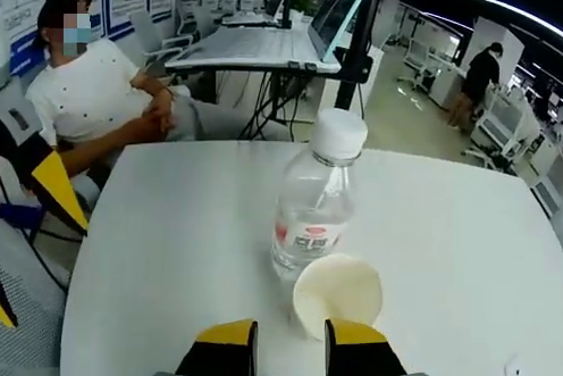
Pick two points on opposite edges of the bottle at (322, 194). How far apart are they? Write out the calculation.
Physical size ≈ 5.2 cm
Endpoints: (281, 188), (353, 200)
Size in pixels = √((353 − 281)² + (200 − 188)²) = 73 px
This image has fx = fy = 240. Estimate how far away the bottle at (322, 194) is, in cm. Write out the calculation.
Distance = focal length × physical size ÷ size in pixels = 240 × 5.2 ÷ 73 = 17.1 cm
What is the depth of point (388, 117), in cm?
234.9
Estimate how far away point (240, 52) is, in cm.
30.9
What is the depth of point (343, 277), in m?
0.19
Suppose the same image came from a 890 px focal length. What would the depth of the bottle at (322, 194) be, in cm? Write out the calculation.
Distance = focal length × physical size ÷ size in pixels = 890 × 5.2 ÷ 73 = 63.4 cm
